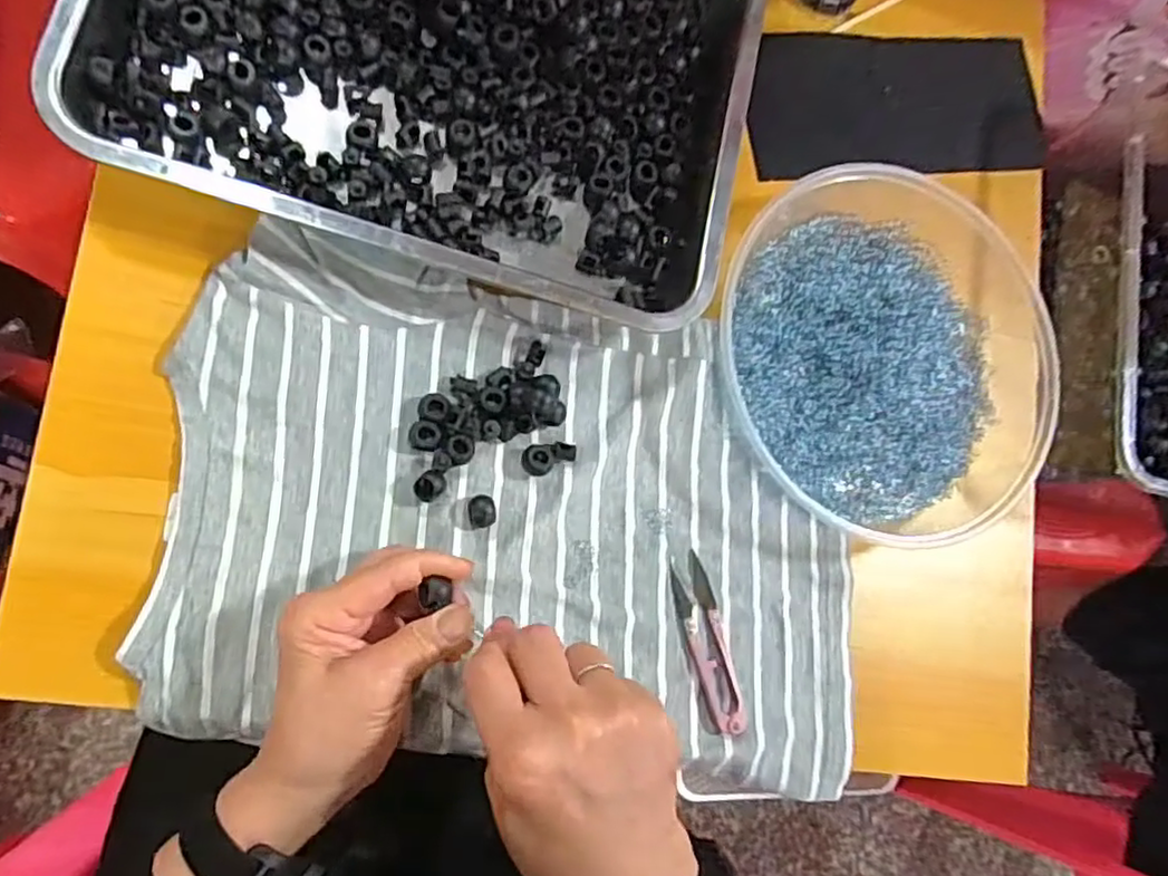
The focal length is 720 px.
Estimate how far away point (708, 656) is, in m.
0.410
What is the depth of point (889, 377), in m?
0.424
